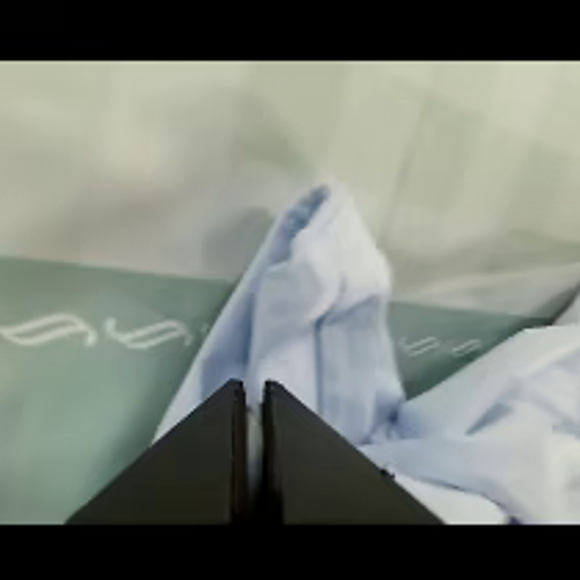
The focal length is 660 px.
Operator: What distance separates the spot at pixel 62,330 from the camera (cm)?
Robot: 18.9 centimetres
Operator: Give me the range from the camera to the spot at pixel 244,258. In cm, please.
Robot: 22.2 centimetres
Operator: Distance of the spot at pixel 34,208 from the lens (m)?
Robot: 0.172 metres
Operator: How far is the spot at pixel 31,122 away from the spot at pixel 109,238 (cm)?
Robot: 3.9 centimetres
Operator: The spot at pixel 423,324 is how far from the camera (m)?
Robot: 0.299 metres
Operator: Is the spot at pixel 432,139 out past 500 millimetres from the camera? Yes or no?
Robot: no
